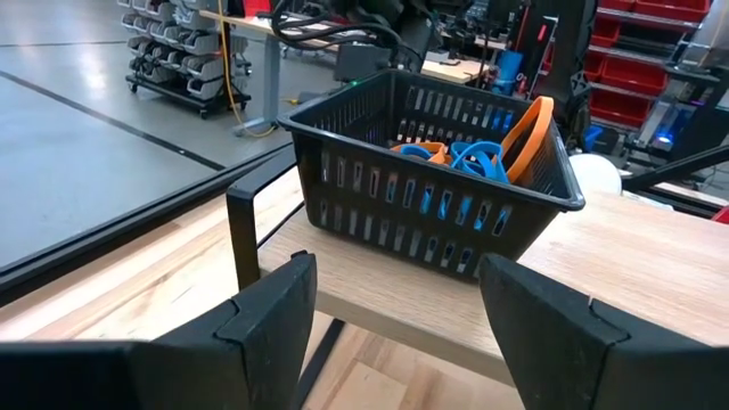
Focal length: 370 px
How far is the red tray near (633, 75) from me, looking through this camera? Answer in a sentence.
The estimated depth of the red tray near (633, 75) from the camera is 354.2 cm.
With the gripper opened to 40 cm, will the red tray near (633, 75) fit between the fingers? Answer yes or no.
yes
